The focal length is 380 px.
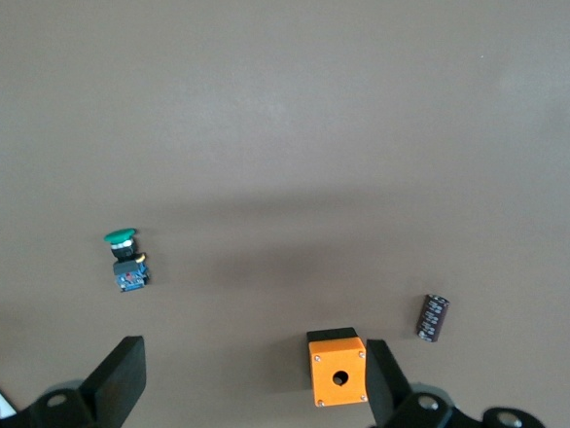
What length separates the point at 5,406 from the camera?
0.53 meters

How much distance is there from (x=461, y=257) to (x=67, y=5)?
62.0 centimetres

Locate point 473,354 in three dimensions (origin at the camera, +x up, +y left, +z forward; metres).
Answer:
(-0.216, -0.289, 0.576)

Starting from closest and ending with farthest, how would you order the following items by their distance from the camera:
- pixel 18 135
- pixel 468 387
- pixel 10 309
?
pixel 18 135 < pixel 10 309 < pixel 468 387

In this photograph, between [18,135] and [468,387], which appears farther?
[468,387]

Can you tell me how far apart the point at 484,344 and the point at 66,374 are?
0.62 metres

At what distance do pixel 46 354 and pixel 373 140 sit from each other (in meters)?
0.55

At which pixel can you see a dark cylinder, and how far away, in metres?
[434, 317], 0.535 metres

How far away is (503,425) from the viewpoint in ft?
0.31

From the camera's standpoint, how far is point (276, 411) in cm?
57.2

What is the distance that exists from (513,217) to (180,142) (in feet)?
1.57

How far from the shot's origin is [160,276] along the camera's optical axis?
522 millimetres

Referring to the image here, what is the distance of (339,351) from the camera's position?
494mm

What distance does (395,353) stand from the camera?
0.57 m

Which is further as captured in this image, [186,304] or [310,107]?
[186,304]

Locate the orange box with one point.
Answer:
(338, 374)

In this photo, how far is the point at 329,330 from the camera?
1.810 feet

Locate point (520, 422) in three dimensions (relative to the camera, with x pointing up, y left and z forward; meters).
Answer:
(-0.052, -0.059, 0.094)

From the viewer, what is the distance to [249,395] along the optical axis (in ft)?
1.85
